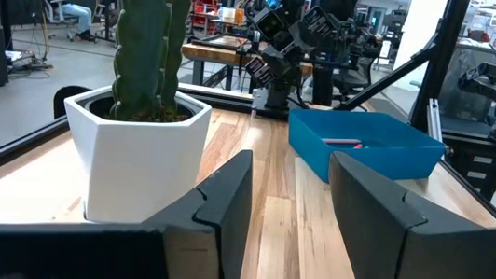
**Question:** I need the approach-axis distance from the fingertips to the pot @ 141,156.
Options: 9.4 cm | 15.1 cm | 5.9 cm
**Answer:** 15.1 cm

**Question:** My fingers vs the pot @ 141,156: how far apart, left to right?
Options: left: 12.8 cm | right: 12.8 cm
**Answer:** left: 12.8 cm

